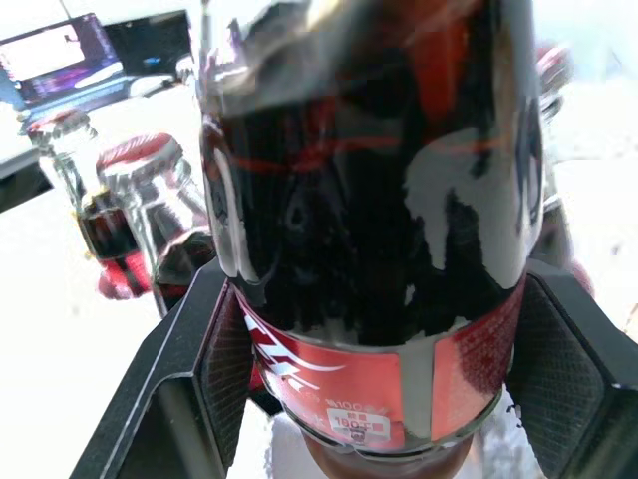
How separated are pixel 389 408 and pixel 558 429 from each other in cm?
2.8

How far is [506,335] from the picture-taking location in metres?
0.064

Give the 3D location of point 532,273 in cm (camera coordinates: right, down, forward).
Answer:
(4.1, 0.6, 7.3)

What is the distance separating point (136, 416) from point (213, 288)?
0.98 inches

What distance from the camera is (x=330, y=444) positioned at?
71mm

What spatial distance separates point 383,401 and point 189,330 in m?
0.033

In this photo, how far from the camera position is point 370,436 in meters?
0.065

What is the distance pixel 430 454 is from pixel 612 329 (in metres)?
0.037

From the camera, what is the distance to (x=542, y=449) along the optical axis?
67mm

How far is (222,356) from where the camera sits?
0.065 metres

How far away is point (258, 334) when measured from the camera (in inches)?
2.56

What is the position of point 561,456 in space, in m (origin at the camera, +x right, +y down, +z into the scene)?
(0.040, 0.035, 0.063)

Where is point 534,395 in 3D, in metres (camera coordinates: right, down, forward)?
(0.039, 0.028, 0.069)

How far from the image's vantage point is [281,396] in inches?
2.82

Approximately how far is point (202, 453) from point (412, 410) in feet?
0.114

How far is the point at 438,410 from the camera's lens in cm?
6.3

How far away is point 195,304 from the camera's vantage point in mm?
69
